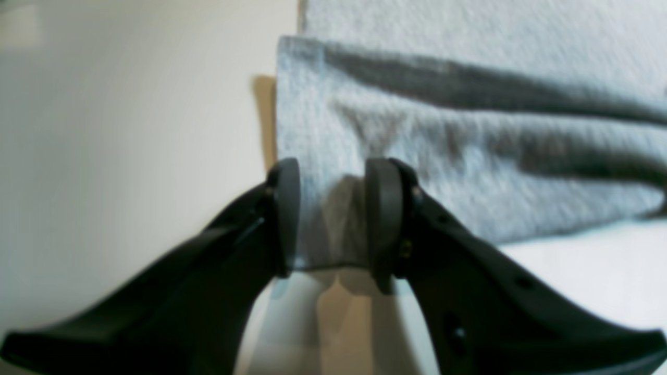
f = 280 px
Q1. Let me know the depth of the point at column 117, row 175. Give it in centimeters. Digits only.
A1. 13.2

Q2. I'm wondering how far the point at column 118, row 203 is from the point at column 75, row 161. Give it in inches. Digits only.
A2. 1.6

